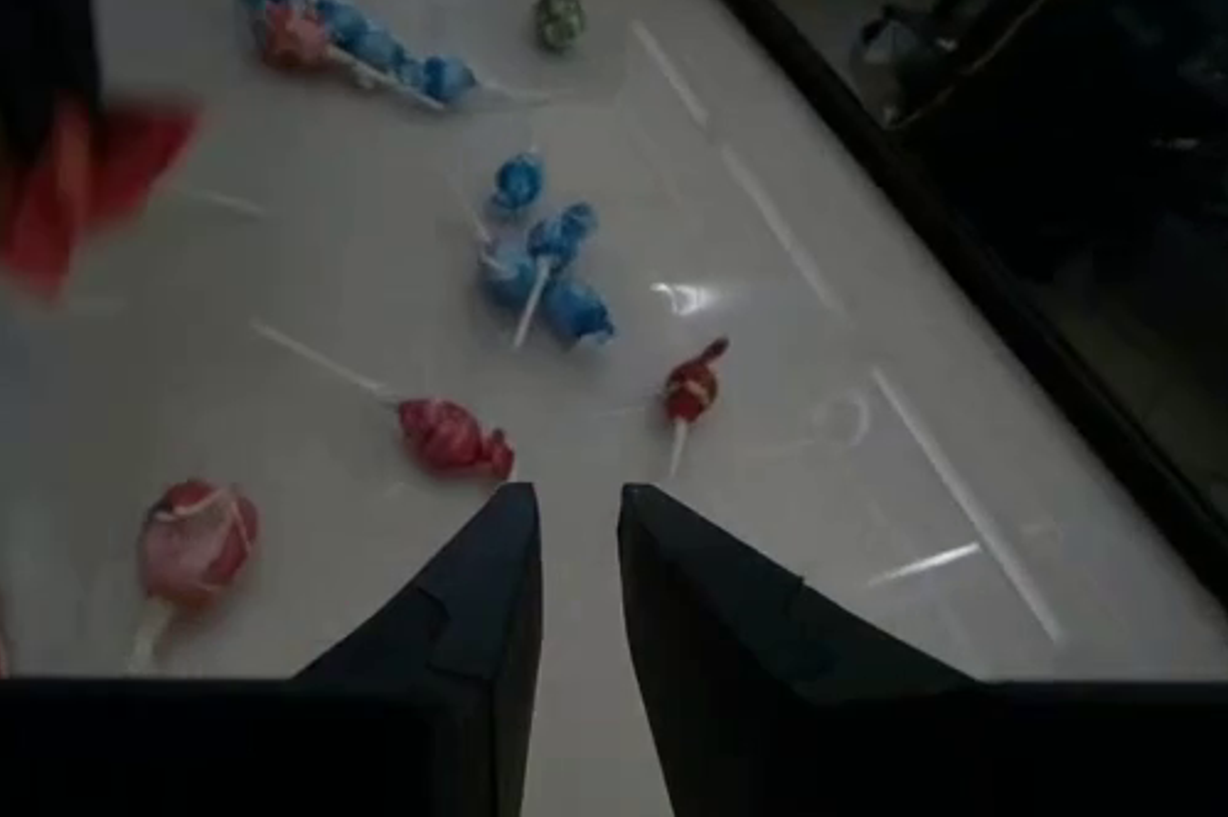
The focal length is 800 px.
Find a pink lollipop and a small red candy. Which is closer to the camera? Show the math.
Pink lollipop: pixel (198, 532), depth ≈ 19.3 cm
Small red candy: pixel (456, 449), depth ≈ 24.5 cm
Compare the depths: 19.3 < 24.5
Closer: pink lollipop
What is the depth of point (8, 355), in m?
0.228
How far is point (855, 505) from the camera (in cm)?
30.3
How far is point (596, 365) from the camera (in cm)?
30.3
